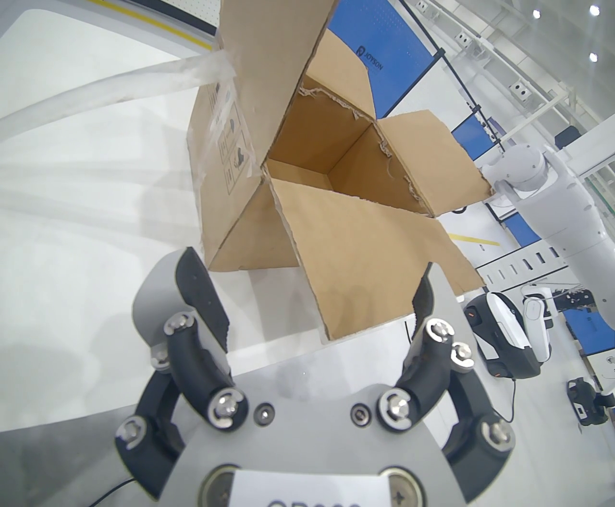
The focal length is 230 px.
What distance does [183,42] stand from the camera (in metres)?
1.558

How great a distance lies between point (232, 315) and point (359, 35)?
278.3 centimetres

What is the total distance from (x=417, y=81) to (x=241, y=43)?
3.291 meters

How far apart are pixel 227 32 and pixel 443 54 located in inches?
128.58

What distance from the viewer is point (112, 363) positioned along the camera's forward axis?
185 mm

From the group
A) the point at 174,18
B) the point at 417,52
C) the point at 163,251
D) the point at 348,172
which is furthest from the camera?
the point at 417,52

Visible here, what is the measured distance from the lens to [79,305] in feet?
0.624

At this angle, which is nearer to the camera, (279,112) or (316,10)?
(316,10)

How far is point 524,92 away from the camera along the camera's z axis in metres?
5.033

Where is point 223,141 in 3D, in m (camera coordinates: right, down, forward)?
(-0.088, -0.109, 0.220)

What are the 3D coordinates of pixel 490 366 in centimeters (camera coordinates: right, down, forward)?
(141.7, 90.8, 176.9)

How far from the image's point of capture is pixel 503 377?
6.114ft

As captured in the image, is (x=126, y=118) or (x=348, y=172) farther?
(x=348, y=172)

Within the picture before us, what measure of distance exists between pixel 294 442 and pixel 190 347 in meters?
0.045

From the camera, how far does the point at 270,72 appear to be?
0.141 metres

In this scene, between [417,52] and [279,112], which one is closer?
[279,112]

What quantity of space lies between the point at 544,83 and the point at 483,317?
22.261ft

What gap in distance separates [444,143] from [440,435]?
141.2 centimetres

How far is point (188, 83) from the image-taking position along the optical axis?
18.9 cm

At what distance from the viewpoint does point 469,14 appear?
4.565 m

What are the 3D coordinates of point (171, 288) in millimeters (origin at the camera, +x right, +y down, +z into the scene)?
(-54, 13, 86)

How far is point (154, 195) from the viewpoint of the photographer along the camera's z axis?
0.916ft

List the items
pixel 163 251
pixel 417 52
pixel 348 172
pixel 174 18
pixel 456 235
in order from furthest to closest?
1. pixel 456 235
2. pixel 417 52
3. pixel 174 18
4. pixel 348 172
5. pixel 163 251
